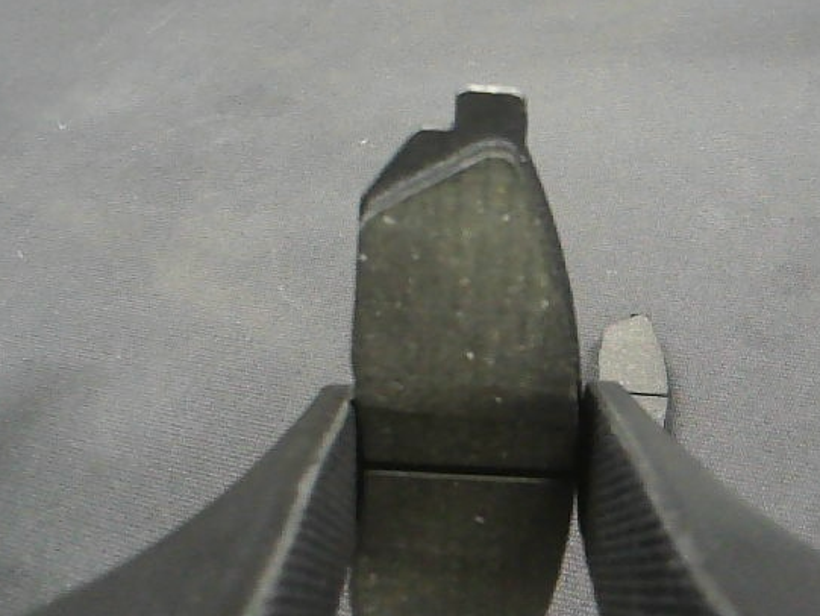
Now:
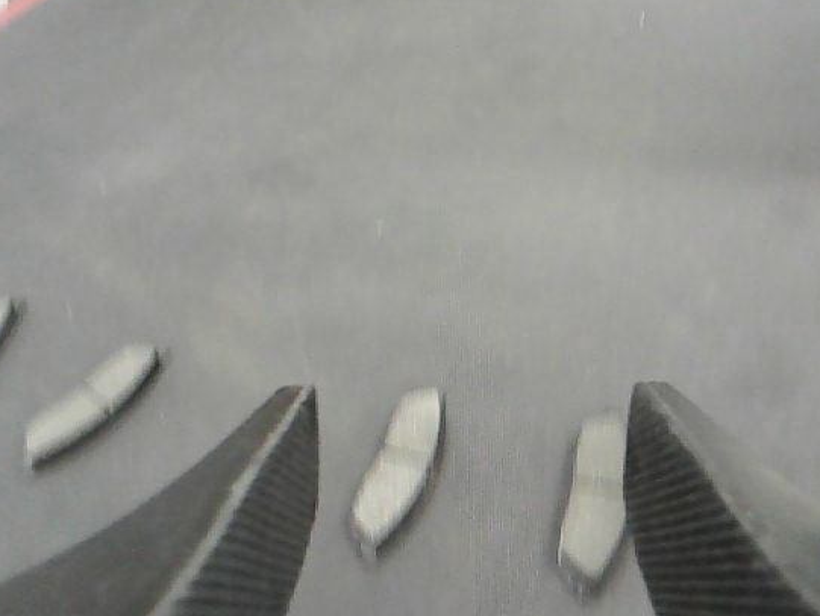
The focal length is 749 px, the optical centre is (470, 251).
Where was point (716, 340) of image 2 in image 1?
[758, 230]
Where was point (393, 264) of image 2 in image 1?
hidden
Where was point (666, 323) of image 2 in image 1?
[697, 216]
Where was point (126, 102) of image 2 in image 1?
[90, 44]
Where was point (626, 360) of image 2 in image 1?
[652, 258]
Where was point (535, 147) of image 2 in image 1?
[537, 50]
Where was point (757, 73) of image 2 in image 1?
out of view
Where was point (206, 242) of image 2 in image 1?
[171, 172]
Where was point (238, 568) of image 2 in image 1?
on the gripper
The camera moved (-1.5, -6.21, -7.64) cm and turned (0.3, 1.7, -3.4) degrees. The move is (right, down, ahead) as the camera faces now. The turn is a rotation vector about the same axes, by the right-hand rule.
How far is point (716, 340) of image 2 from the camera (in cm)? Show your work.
Match in image 1: (758, 230)
Lens distortion: small
With the camera's turn undone = (758, 230) rotated by (-0.3, -1.7, 3.4) degrees = (733, 250)
Parallax in y = 250 - 340 = -90 px
Pixels from centre = 250 - 251 = -1 px
Depth = (focal length * move down - pixels from centre * move ahead) / parallax = (749 * (-6.21) - (-1) * (-7.64)) / (-90) = (-4651.29 - 7.64) / (-90) = -4658.93 / (-90) = 51.8 cm
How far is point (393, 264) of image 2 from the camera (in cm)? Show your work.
Match in image 1: hidden, so can't triangulate
Depth by eye: about 60.1 cm
